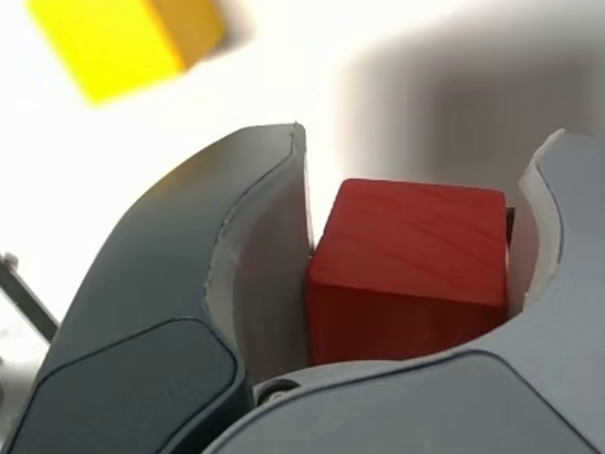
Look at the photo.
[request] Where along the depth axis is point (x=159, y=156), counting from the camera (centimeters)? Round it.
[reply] 25
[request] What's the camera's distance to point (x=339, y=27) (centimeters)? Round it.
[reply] 20
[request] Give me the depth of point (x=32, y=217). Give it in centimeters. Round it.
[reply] 29
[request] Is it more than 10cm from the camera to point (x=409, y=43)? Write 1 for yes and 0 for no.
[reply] 1
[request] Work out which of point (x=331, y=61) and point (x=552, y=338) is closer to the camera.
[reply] point (x=552, y=338)
